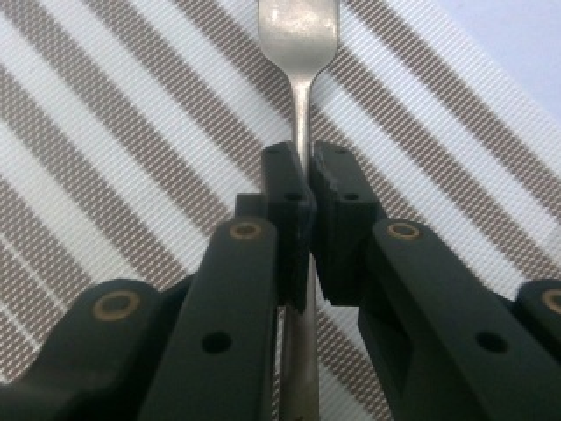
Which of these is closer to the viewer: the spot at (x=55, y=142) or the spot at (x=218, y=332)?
Should be the spot at (x=218, y=332).
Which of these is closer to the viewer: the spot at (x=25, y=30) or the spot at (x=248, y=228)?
Should be the spot at (x=248, y=228).
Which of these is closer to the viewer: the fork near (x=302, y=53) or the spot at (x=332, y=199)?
Should be the spot at (x=332, y=199).
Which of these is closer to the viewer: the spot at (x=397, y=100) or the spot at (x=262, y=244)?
Should be the spot at (x=262, y=244).
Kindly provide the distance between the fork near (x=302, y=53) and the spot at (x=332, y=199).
It comes to 2.0 inches.
